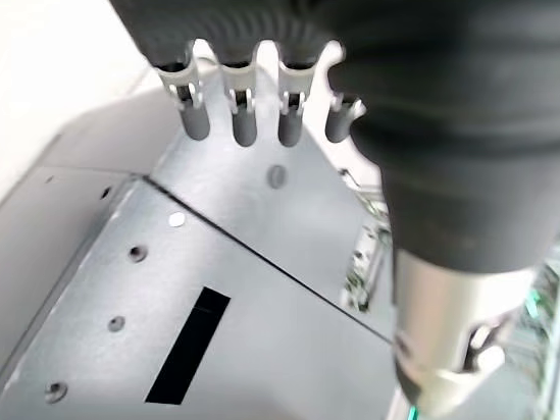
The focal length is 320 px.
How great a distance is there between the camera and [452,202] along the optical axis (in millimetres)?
60

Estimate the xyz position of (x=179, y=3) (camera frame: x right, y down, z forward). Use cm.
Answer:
(-2.1, -4.3, 7.1)

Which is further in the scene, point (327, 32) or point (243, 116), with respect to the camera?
point (243, 116)

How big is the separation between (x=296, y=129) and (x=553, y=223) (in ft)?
0.42

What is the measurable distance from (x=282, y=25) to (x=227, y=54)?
31mm

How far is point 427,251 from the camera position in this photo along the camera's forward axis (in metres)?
0.07

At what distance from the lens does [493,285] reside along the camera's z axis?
70 mm

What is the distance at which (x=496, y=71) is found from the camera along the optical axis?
0.151 ft

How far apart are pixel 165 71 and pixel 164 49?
0.071 ft

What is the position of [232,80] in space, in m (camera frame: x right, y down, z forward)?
(-0.020, -0.053, 0.136)

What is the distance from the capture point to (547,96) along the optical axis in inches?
1.85

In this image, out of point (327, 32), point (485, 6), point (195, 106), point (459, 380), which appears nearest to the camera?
point (485, 6)

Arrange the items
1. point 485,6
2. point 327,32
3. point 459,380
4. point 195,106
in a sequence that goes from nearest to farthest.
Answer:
point 485,6
point 327,32
point 459,380
point 195,106

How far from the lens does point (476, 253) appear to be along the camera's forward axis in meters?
0.07

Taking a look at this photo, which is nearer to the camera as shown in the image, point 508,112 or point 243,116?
point 508,112

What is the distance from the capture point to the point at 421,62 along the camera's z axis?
5.0cm

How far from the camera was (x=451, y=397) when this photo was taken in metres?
0.10

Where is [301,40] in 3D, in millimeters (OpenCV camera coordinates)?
(5, -41, 81)

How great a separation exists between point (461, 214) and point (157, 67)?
0.10 metres

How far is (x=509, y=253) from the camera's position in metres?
0.07

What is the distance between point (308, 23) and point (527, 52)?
3.9 cm

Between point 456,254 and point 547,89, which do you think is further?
point 456,254

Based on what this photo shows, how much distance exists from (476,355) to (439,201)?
53 mm
